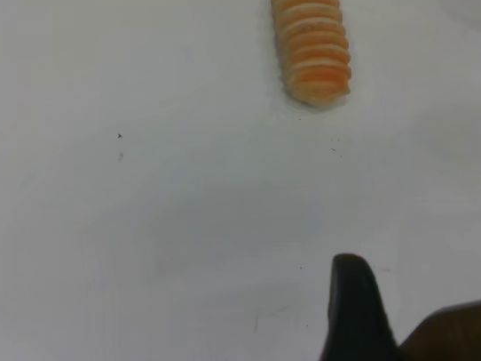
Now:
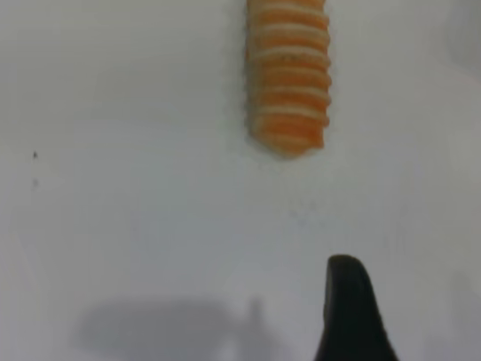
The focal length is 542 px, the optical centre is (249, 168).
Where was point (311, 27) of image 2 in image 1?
[322, 4]
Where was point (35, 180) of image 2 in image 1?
[123, 149]
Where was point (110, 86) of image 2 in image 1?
[172, 78]
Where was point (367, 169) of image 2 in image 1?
[392, 108]
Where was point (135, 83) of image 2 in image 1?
[191, 73]
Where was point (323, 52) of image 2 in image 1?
[337, 21]
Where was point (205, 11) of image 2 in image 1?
[239, 17]
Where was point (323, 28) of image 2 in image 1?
[334, 5]
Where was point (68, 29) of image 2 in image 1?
[137, 45]
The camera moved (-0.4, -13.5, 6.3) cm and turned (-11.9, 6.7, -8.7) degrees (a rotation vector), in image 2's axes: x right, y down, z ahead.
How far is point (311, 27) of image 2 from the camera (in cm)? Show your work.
Same point in image 1: (322, 4)
Lens distortion: small
Corrected for the turn = (322, 4) rotated by (11.9, -6.7, 8.7) degrees = (296, -116)
Shift in y = -116 - 27 = -143 px
Pixels from centre = -116 - 168 = -284 px
Depth = (focal length * move down - pixels from centre * move ahead) / shift = (542 * (-13.5) - (-284) * 6.3) / (-143) = (-7317 - (-1789.2)) / (-143) = -5527.8 / (-143) = 38.7 cm
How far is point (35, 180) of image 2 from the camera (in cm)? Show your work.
Same point in image 1: (123, 149)
Lens distortion: small
Corrected for the turn = (123, 149) rotated by (11.9, -6.7, 8.7) degrees = (62, 6)
Shift in y = 6 - 180 = -174 px
Pixels from centre = 6 - 168 = -162 px
Depth = (focal length * move down - pixels from centre * move ahead) / shift = (542 * (-13.5) - (-162) * 6.3) / (-174) = (-7317 - (-1020.6)) / (-174) = -6296.4 / (-174) = 36.2 cm
